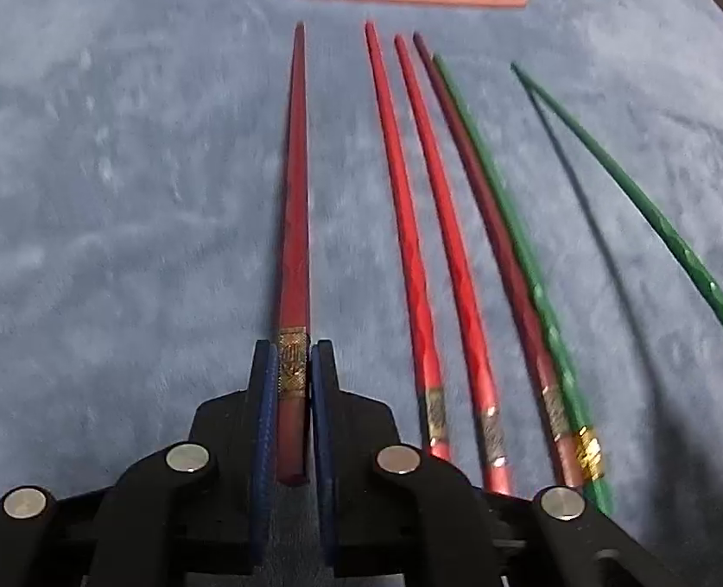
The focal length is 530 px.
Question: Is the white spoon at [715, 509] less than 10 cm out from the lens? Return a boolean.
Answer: No white spoon visible.

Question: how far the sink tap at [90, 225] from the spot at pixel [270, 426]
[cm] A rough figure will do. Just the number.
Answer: Sink tap not visible.

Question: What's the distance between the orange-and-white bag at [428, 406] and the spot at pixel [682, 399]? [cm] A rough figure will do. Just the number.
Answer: Not in view.

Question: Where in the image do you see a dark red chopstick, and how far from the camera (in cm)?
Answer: [294, 192], 20 cm

